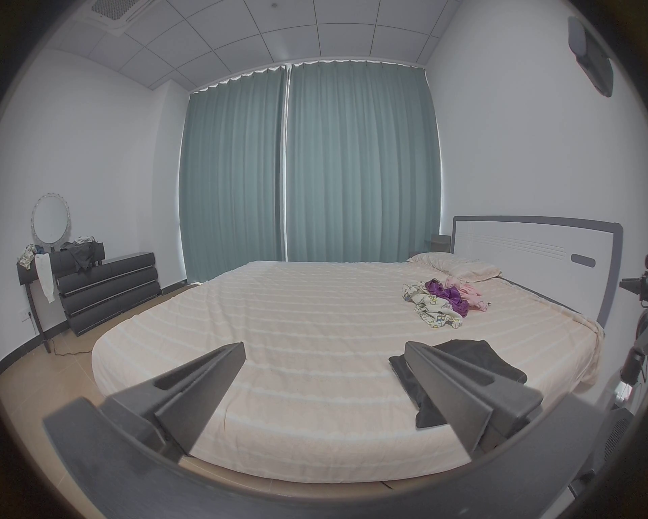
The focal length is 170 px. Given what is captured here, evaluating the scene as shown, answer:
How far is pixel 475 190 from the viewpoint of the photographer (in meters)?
1.145

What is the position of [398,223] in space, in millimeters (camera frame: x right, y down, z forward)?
(822, -399, 1807)

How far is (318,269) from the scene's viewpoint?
134.7 centimetres

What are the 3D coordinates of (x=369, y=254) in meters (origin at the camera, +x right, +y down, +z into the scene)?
(0.500, -0.052, 1.894)

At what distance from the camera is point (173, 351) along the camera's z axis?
0.380 meters

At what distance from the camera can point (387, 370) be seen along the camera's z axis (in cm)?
37.3

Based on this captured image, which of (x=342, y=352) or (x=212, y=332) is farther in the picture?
(x=212, y=332)

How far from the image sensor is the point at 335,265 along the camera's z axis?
1.485 metres

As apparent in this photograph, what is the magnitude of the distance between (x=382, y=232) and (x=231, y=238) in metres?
1.752

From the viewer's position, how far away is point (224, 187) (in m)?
1.827

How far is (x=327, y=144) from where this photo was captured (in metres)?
1.685

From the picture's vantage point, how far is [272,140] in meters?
1.700

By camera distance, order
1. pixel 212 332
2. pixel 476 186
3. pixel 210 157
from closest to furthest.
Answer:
pixel 212 332
pixel 476 186
pixel 210 157

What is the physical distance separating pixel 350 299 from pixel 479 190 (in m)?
1.434

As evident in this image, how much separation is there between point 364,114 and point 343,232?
1393mm

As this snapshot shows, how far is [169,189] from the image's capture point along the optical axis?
5.584 ft

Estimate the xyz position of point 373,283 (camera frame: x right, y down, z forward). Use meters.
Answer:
(0.294, 0.141, 1.017)

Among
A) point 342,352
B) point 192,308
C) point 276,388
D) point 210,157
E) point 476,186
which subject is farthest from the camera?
point 210,157

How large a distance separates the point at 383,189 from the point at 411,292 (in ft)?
4.542

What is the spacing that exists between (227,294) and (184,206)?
1.934 m

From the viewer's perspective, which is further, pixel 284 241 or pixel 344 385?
pixel 284 241

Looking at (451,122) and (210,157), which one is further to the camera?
(210,157)

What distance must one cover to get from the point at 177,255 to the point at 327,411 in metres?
2.609
